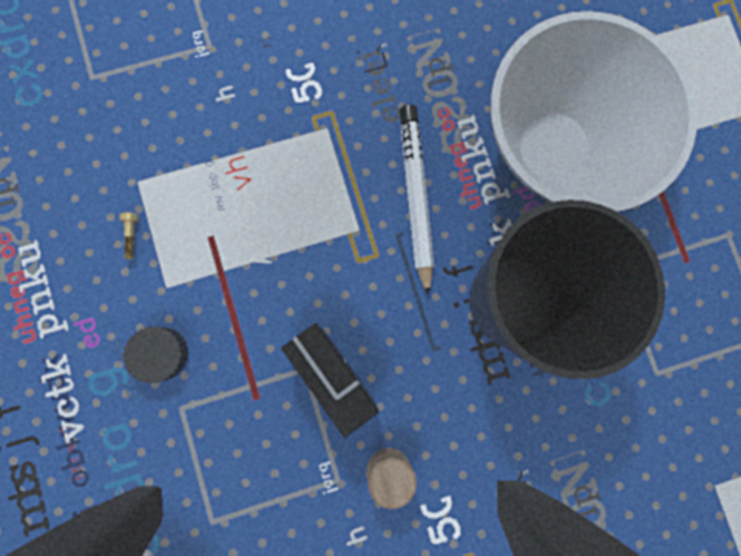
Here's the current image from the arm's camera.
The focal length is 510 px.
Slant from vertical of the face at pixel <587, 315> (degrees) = 8
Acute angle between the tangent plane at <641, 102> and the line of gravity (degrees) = 28
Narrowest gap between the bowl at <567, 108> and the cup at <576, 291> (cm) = 0.9
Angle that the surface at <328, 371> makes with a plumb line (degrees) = 90
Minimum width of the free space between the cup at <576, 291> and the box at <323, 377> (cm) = 6.2
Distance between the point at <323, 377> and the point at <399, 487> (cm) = 6.5
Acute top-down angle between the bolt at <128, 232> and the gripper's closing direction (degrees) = 89
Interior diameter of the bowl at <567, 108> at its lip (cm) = 9.2
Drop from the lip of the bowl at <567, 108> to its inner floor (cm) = 4.8
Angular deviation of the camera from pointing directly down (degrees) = 7
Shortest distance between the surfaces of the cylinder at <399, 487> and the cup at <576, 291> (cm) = 7.3
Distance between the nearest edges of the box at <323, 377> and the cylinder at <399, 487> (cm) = 2.1
